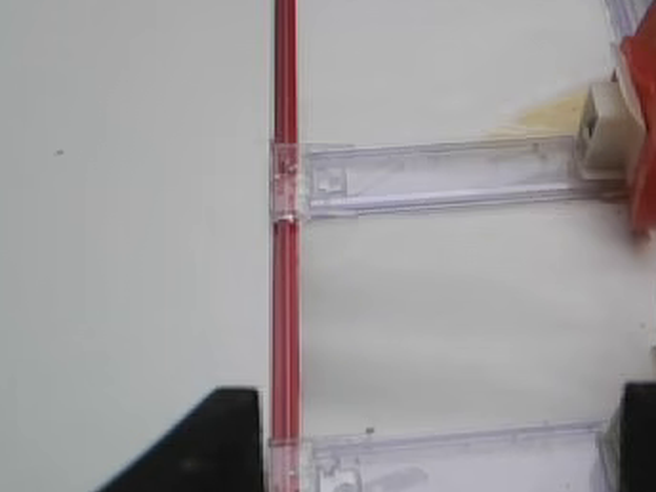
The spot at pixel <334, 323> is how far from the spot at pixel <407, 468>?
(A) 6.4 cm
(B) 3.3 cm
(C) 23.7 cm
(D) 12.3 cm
(A)
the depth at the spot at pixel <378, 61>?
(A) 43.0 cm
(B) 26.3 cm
(A)
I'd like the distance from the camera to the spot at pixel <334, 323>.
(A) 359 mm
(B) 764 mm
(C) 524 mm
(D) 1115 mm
(A)
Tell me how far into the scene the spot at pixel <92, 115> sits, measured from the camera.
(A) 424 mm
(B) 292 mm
(A)
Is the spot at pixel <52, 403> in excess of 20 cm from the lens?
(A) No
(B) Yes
(B)
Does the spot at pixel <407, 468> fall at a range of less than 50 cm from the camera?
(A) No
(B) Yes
(B)
